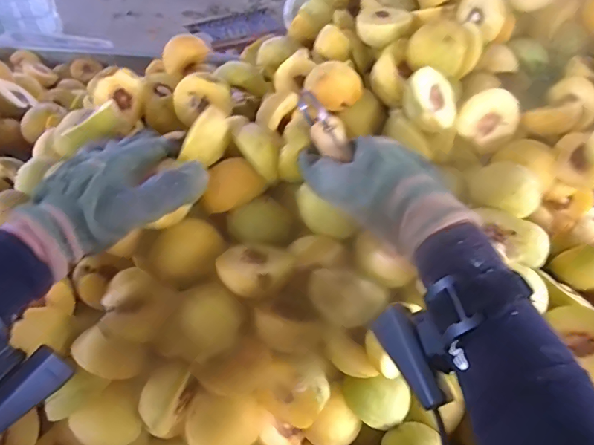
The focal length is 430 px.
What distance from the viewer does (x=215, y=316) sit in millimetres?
311

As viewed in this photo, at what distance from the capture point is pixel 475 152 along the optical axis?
0.447m

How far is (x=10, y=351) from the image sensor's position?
28.5 cm

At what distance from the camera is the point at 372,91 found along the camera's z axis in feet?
1.517

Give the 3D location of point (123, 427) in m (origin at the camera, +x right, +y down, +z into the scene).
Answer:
(-0.143, 0.170, 0.357)

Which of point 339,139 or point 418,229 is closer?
point 418,229

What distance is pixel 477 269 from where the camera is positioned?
248mm

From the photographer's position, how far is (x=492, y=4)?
0.477 meters

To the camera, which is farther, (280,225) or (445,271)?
(280,225)

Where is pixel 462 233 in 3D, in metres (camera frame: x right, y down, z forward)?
(0.103, 0.007, 0.265)

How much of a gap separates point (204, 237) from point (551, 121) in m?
0.366

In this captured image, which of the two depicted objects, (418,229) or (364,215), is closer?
(418,229)

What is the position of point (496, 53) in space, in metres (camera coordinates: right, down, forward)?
(0.218, -0.185, 0.472)

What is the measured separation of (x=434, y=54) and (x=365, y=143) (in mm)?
178

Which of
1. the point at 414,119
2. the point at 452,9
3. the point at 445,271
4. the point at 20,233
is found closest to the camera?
the point at 445,271

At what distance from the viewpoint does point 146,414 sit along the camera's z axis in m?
0.335

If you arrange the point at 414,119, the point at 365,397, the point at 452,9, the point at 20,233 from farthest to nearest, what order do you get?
the point at 452,9 > the point at 414,119 > the point at 365,397 > the point at 20,233

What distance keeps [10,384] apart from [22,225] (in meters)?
0.102

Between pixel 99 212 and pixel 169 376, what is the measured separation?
0.448ft

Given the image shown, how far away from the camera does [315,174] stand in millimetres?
341

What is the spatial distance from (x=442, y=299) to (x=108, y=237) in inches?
9.33

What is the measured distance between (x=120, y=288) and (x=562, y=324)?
370mm

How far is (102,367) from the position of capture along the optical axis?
333 mm
